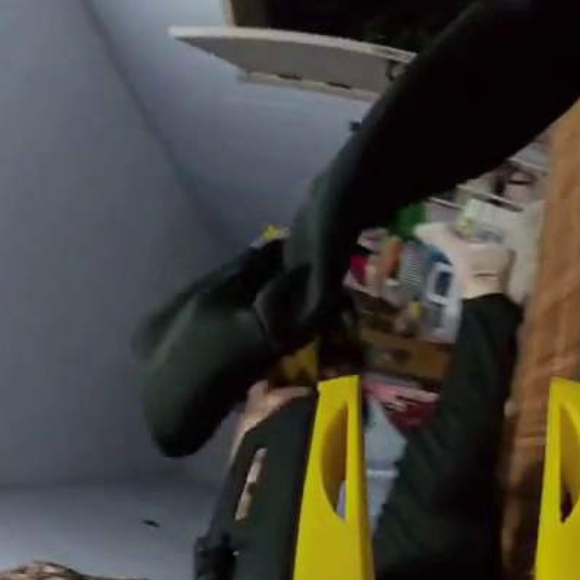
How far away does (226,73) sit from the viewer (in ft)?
9.723

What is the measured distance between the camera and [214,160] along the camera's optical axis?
161.66 inches

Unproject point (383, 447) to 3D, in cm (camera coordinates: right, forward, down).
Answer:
(29.6, 130.3, 52.8)

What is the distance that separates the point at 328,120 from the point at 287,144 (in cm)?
53.3

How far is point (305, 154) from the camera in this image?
3547mm

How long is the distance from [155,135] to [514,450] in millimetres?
4324

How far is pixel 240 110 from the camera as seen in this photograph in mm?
3307

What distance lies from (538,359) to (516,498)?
6.56 inches

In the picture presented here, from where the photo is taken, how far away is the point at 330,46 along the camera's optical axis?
70.64 inches

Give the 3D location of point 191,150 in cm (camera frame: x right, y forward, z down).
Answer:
(-101.1, 408.6, -134.5)

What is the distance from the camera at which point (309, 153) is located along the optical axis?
3.502m

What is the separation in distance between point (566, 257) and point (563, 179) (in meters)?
0.160

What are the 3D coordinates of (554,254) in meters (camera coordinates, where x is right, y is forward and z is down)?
(0.327, 0.454, -0.062)

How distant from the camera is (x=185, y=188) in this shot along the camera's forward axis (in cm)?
475.0

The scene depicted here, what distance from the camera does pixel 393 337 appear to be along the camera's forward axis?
444.3 centimetres

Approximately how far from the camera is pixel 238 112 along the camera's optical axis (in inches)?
131.50

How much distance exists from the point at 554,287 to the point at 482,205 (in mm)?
2263
